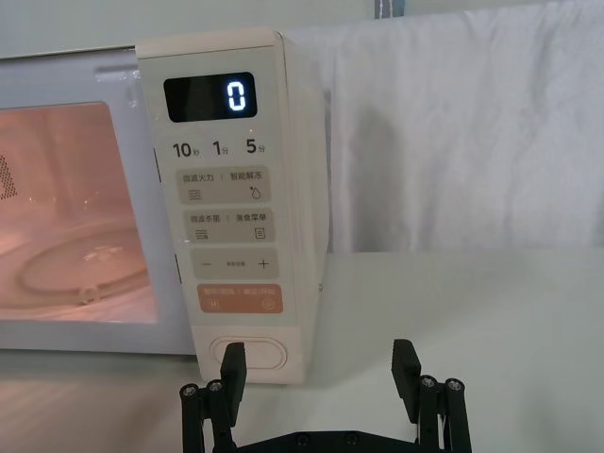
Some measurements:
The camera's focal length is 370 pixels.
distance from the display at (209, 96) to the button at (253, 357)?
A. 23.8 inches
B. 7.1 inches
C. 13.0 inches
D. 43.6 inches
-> B
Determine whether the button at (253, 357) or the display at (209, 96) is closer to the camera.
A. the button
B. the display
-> B
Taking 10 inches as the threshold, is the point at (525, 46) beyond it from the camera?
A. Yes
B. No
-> A
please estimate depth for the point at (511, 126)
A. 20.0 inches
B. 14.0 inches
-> A
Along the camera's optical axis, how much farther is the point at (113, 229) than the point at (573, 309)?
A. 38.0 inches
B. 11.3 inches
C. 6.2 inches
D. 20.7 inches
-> C
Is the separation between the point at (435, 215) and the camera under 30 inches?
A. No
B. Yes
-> B
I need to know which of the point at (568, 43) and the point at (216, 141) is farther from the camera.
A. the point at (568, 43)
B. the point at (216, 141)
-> A
